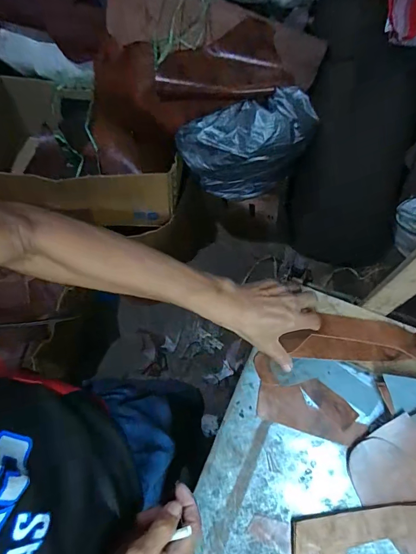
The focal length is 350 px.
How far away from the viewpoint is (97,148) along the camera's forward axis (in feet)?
4.55

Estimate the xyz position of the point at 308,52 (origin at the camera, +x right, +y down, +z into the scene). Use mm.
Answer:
(284, -612, 998)

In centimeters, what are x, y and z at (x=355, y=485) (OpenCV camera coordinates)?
(19.2, 27.1, 41.4)

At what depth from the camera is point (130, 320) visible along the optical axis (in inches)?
55.22

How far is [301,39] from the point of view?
1.01 meters

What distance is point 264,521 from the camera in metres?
0.41

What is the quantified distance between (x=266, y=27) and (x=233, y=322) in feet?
3.11

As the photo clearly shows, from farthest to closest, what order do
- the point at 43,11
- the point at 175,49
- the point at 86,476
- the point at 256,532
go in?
1. the point at 43,11
2. the point at 175,49
3. the point at 256,532
4. the point at 86,476

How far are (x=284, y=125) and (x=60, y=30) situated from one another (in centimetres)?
79.9

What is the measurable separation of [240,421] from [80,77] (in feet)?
4.20

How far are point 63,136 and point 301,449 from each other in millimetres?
1377

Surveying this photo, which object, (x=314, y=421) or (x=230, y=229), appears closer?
(x=314, y=421)

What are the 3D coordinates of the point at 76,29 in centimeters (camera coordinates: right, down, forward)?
(-39.6, -75.4, 117.8)

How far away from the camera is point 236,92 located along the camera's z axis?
1038 mm

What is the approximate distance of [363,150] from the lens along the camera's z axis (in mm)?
1152

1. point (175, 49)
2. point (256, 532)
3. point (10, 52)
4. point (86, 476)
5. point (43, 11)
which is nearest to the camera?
point (86, 476)

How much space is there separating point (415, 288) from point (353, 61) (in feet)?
2.74

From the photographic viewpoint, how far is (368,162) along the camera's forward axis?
3.850 feet

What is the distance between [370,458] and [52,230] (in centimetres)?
45.8

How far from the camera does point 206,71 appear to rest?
104.9 centimetres

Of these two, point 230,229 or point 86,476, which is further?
point 230,229

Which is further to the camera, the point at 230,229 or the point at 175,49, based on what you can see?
the point at 230,229

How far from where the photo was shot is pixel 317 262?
145.0 cm
